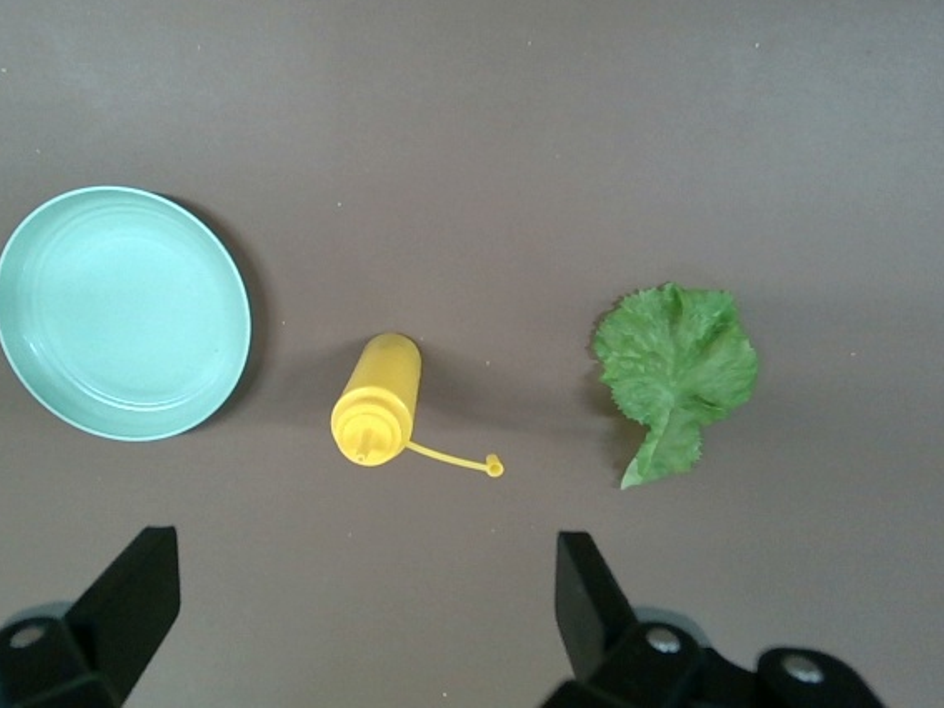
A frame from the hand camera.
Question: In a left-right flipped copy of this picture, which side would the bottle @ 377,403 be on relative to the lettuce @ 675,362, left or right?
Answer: right

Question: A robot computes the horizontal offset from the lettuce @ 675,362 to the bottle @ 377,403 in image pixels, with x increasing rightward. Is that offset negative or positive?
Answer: negative

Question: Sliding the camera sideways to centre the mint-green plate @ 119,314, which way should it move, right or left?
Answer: left

